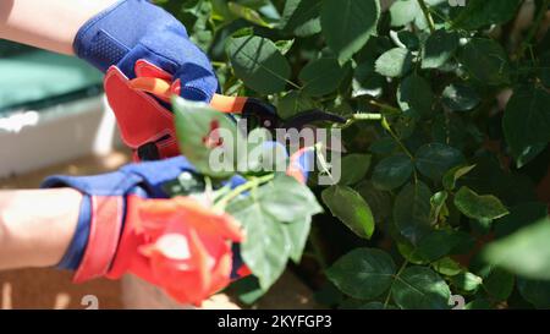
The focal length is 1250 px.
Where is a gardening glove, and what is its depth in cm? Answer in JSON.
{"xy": [155, 230], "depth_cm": 93.9}
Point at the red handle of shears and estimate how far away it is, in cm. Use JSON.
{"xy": [174, 88], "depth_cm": 111.6}
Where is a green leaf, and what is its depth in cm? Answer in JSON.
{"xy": [273, 225], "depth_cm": 93.5}
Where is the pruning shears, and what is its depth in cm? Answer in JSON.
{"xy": [158, 116], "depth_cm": 117.8}
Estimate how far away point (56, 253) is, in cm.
97.9
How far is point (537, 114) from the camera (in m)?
1.20
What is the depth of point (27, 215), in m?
0.97
